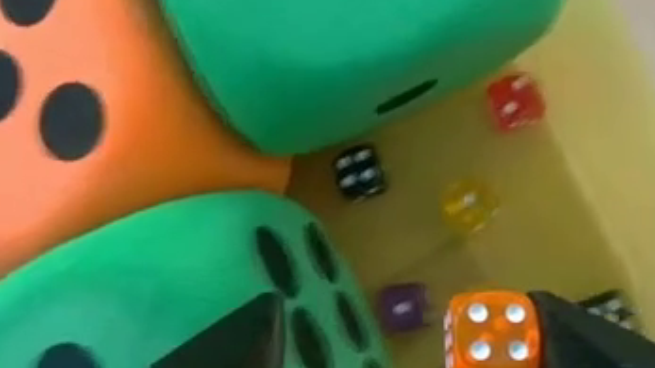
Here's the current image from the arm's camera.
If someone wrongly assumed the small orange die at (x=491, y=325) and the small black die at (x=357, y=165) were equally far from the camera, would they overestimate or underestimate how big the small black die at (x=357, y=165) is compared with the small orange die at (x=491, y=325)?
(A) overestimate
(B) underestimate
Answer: B
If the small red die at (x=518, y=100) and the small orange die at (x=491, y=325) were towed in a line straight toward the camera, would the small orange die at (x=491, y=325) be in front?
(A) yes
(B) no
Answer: A
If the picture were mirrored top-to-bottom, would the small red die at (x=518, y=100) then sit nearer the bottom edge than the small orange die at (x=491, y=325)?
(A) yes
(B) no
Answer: A
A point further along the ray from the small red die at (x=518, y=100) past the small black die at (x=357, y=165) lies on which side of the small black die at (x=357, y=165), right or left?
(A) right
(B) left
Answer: B
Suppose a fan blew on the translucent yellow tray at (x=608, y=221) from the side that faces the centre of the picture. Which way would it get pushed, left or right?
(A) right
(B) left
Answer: A
